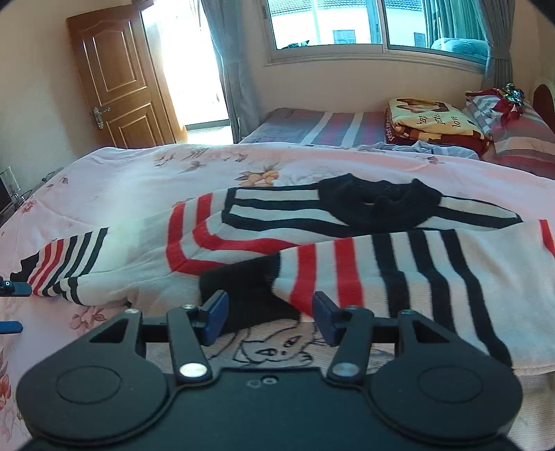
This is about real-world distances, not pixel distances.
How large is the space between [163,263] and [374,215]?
0.24 m

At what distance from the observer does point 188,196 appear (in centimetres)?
39.2

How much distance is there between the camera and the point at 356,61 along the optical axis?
1.35 m

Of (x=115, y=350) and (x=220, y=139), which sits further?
(x=220, y=139)

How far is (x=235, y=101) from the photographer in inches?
68.08

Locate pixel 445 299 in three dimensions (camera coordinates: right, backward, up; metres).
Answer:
(0.139, -0.169, -0.050)

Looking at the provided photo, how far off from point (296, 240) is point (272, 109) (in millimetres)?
1821

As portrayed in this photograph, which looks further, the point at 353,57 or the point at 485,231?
the point at 353,57

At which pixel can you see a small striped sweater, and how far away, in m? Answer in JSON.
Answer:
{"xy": [312, 243], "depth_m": 0.256}

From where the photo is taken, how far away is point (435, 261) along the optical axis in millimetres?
207

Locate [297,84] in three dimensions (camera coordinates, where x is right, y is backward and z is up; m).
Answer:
(0.181, -1.607, 1.079)

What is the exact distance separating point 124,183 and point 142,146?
193.0cm

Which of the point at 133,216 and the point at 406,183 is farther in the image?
the point at 133,216

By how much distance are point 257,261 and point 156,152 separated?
515 mm

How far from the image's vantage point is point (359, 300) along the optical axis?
0.19m

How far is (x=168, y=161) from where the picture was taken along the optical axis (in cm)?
52.5

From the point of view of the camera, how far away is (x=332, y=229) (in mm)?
265

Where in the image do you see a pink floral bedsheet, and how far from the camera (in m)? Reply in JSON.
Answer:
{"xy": [121, 180], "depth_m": 0.510}

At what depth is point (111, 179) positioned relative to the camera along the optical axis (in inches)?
21.00
